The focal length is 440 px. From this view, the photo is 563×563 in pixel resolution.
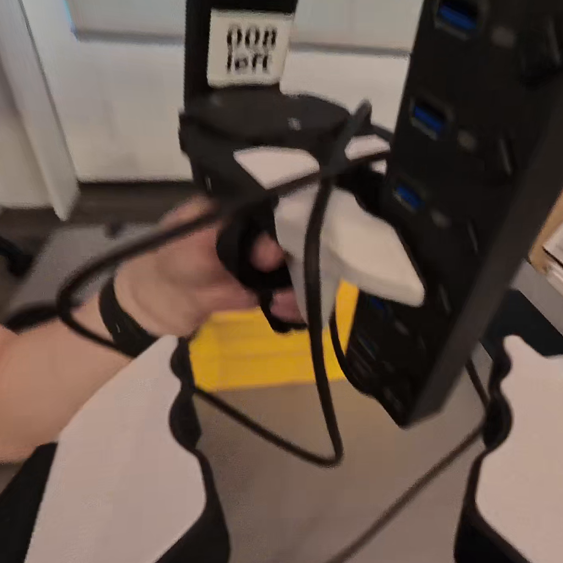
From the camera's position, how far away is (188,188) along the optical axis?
3081 millimetres

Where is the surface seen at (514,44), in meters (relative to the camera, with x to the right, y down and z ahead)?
(0.050, -0.049, 0.096)

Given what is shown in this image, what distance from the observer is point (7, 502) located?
7.6 centimetres

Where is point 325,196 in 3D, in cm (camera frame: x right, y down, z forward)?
(1.6, -2.6, 14.9)

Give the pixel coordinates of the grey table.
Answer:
(390, 432)

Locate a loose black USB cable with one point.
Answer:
(367, 535)

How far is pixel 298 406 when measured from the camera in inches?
17.61

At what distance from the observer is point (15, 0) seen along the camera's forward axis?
2509mm

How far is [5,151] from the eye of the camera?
2.63m

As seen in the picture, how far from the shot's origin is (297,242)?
0.15m

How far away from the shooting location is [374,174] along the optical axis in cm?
18.2

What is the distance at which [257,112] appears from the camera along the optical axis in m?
0.21
